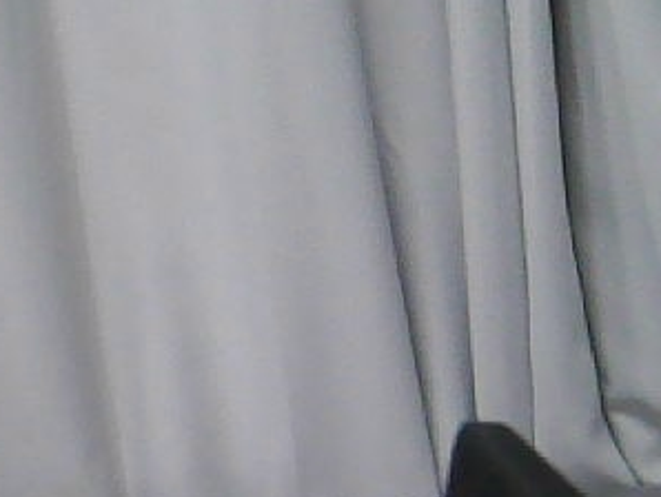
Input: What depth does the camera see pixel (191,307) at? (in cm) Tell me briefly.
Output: Maybe 67.2cm.
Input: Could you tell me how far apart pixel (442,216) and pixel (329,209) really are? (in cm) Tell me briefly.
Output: About 7.0cm, straight-line.
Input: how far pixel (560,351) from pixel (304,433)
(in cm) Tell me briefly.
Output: It comes to 15.9cm.
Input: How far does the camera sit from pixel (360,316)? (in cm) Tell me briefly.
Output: Maybe 65.2cm.
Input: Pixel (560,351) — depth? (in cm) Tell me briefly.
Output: Around 65.9cm.
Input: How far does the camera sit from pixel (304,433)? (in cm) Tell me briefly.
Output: 67.9cm, roughly.
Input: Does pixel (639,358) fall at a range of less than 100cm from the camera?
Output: Yes.
